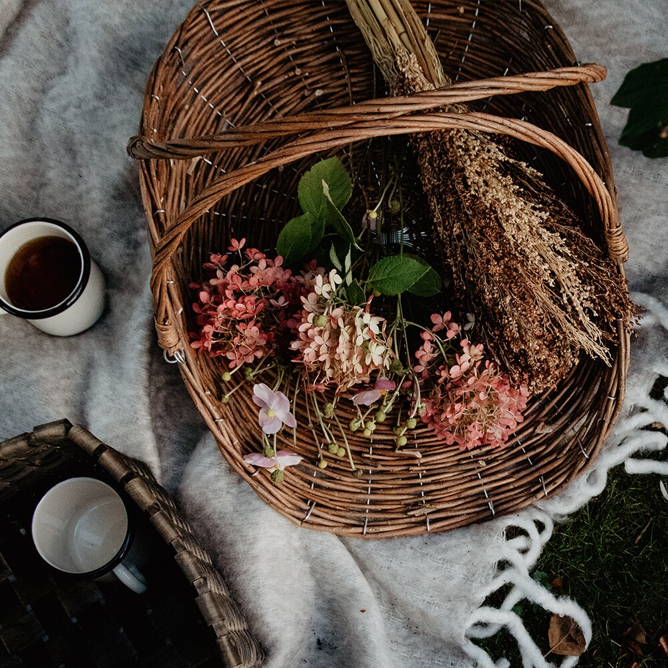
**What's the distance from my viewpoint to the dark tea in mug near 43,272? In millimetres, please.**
~811 millimetres

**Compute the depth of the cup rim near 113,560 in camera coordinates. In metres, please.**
~0.747 metres

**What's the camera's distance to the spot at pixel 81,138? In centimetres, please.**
~85.6 centimetres

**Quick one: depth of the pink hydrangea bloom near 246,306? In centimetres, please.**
~72.5 centimetres

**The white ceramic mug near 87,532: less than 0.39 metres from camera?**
No

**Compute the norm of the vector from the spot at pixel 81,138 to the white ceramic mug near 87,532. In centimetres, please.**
~35.2 centimetres

